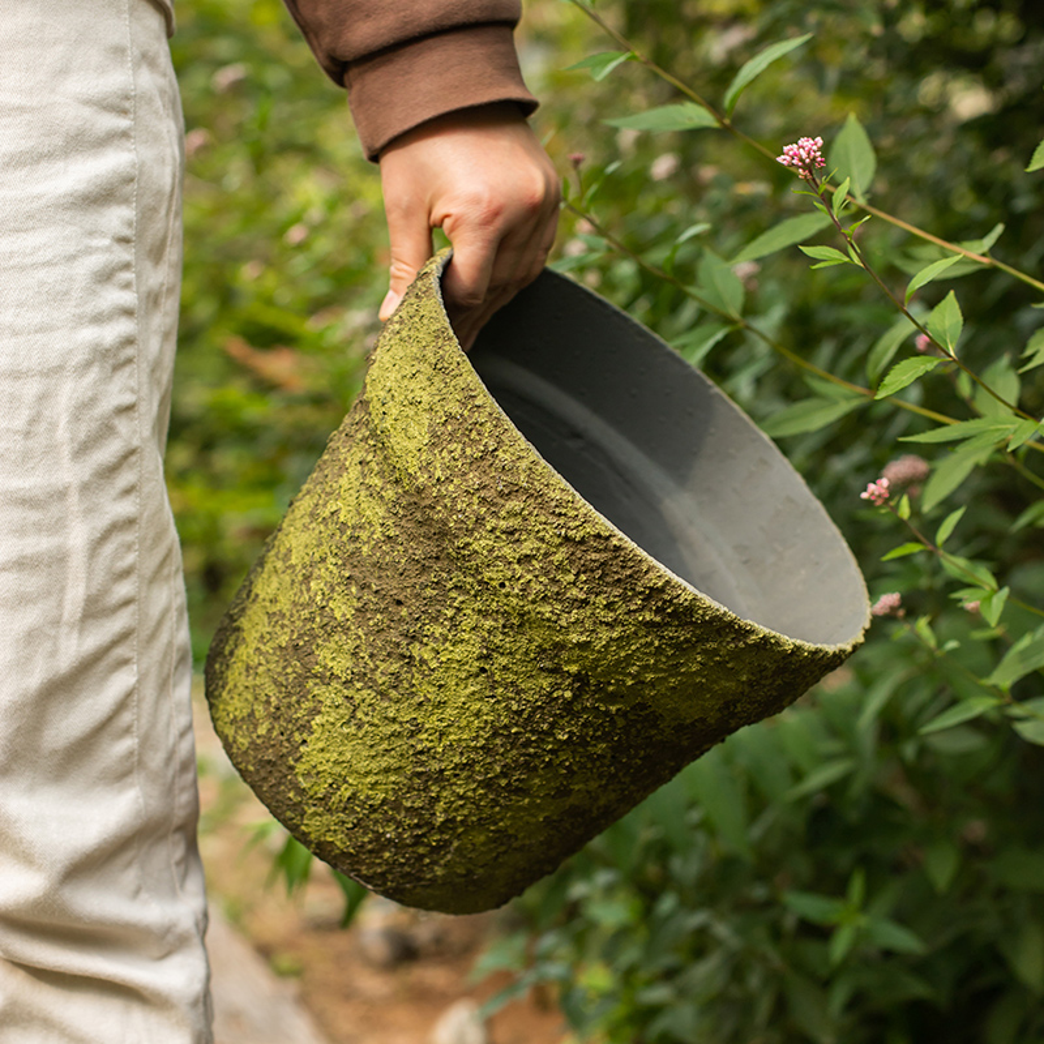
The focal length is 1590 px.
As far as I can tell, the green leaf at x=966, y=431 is 76.2 centimetres from the camera.
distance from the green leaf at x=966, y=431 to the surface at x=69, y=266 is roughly 42.7 centimetres
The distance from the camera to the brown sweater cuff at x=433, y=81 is 79.2 centimetres.
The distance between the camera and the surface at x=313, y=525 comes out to 78.6 centimetres.
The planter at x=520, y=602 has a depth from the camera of 70.4 centimetres.
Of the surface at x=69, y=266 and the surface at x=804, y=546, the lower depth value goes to the surface at x=69, y=266.
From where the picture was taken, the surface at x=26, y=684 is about 71.2 centimetres away.
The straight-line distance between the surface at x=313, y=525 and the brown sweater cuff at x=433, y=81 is 22.9 centimetres.
